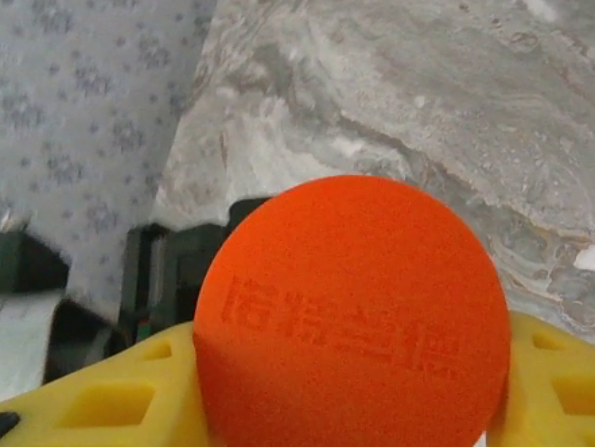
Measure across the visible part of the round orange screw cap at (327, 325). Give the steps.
Real size ≈ 4.4 cm
Endpoints: (194, 325), (509, 325)
Size in pixels = 509 - 194 = 315 px
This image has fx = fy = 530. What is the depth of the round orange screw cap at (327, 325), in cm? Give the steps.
Distance = focal length × real size / size in pixels = 530 × 4.4 / 315 = 7.4 cm
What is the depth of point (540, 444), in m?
0.057
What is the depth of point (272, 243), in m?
0.076
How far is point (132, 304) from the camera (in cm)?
14.8
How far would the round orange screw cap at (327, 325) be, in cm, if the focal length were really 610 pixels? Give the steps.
Distance = focal length × real size / size in pixels = 610 × 4.4 / 315 = 8.5 cm
